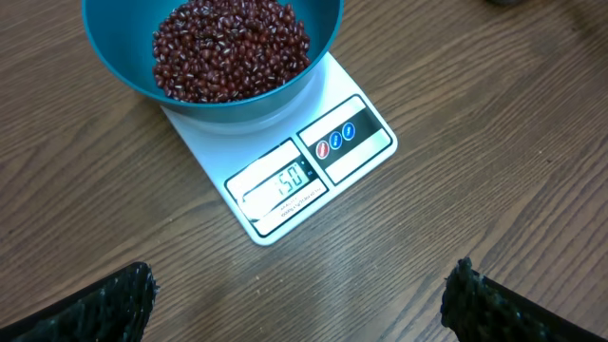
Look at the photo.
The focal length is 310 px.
For alignment with the white scale at (281, 161), the direction of travel is left.
The distance from the fingertips to the blue bowl at (121, 22) is 9.0 in.
